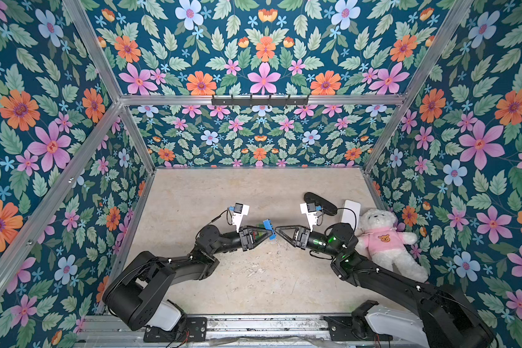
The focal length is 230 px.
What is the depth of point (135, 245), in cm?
95.0
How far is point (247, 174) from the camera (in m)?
1.195
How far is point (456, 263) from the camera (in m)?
0.754
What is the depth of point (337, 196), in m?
1.104
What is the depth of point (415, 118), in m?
0.921
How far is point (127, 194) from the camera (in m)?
1.057
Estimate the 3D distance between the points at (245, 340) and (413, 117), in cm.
106.0
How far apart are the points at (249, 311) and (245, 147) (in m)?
0.740
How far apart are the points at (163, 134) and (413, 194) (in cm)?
114.2
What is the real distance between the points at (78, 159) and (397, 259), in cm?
114.7
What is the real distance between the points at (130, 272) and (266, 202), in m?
0.715
